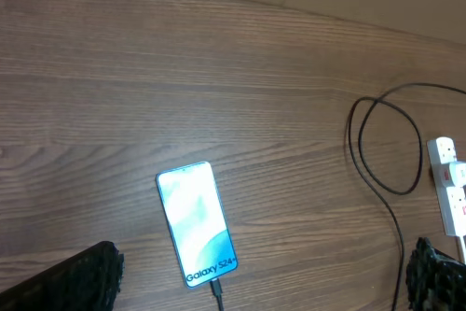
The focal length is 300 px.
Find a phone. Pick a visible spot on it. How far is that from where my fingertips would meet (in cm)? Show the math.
Where the fingertips would meet: at (267, 259), depth ≈ 9.5 cm
Phone: at (189, 193), depth ≈ 41.8 cm
Forward = object depth − fingertip depth = 41.8 − 9.5 = 32.3 cm
Right of the fingertips ≈ -11.0 cm
Down from the fingertips ≈ 2.4 cm
Total distance = √(forward² + right² + down²) = √(32.3² + (-11.0)² + 2.4²) = 34.2 cm
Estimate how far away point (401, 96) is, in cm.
65.6
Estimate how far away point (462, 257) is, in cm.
63.4
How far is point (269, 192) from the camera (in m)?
0.48
